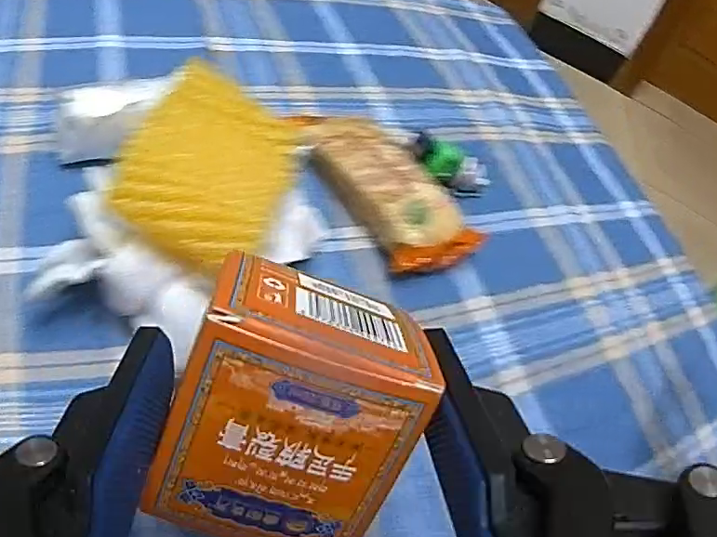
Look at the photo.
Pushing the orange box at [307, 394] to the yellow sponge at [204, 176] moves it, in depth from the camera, farther
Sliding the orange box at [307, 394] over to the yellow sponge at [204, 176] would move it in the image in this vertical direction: up.
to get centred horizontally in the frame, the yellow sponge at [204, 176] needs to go right.
